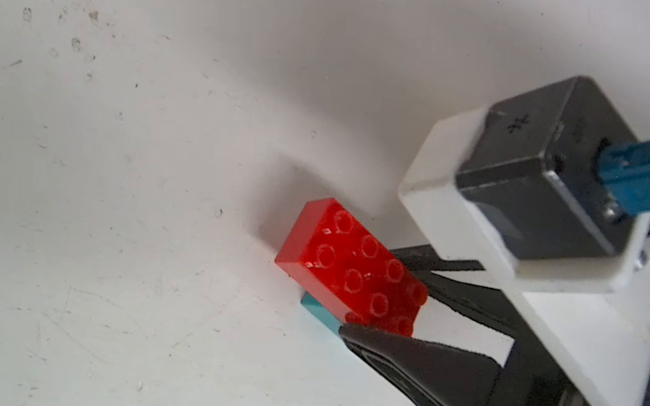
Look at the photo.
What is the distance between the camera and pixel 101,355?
20.8 centimetres

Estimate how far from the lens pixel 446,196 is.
15.4 centimetres

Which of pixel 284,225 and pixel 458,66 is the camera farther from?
pixel 458,66

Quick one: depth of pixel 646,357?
18.4 centimetres

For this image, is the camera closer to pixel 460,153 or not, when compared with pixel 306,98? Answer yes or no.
yes

